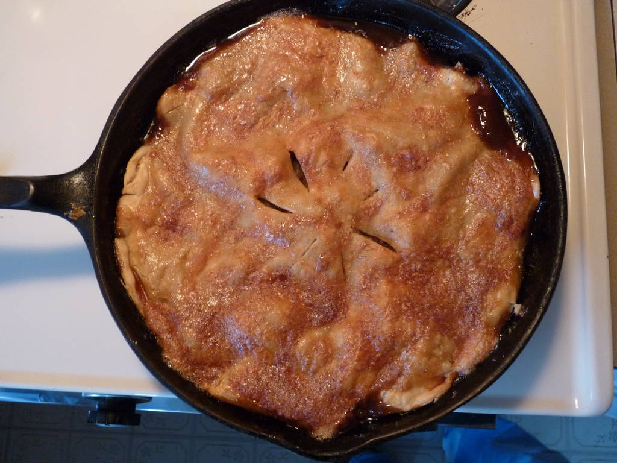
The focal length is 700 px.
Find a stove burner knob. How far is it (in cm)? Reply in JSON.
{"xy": [114, 411], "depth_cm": 51.1}
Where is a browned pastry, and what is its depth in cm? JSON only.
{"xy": [323, 225], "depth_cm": 42.0}
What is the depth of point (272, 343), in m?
0.424
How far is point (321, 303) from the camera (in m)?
0.424
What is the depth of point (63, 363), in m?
0.503
